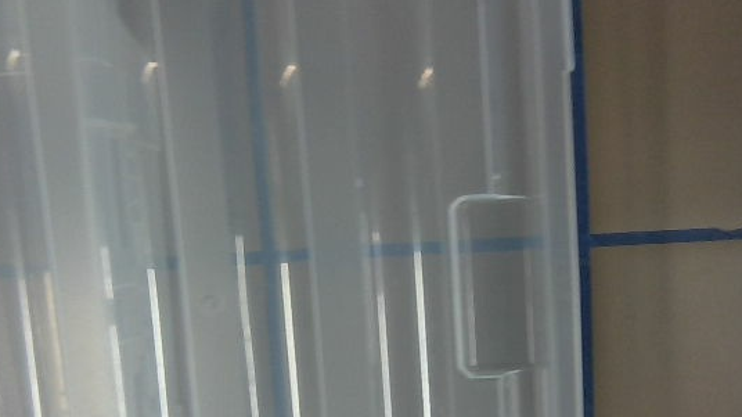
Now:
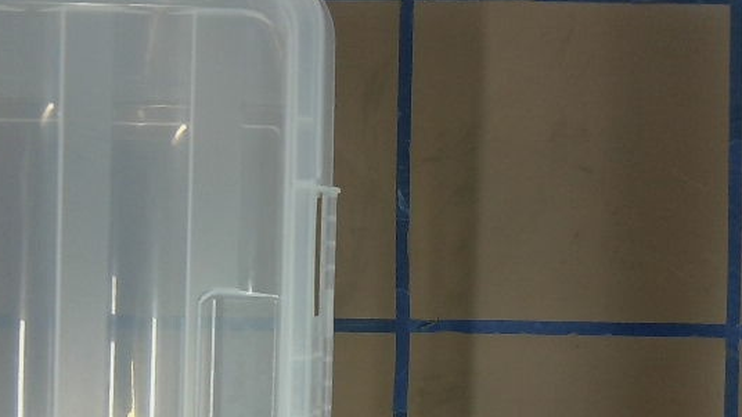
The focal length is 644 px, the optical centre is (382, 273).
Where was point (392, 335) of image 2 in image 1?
[260, 266]
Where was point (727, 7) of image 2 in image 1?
out of view
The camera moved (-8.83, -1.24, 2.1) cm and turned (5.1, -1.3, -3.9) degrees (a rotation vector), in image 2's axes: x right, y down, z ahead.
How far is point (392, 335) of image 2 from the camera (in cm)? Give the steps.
Same point in image 1: (260, 266)
Lens distortion: small
Without the rotation = (260, 266) rotated by (-5.1, 1.3, 3.9) degrees = (274, 316)
Parallax in x = 274 − 392 = -118 px
Pixels from centre = 274 − 382 = -108 px
Depth = (focal length × move right − pixels from centre × move ahead) ÷ parallax = (644 × (-8.83) − (-108) × 2.1) ÷ (-118) = (-5686.52 − (-226.8)) ÷ (-118) = -5459.72 ÷ (-118) = 46.3 cm
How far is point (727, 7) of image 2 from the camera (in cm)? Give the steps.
Same point in image 1: out of view, so can't triangulate
Estimated depth ≈ 45.7 cm
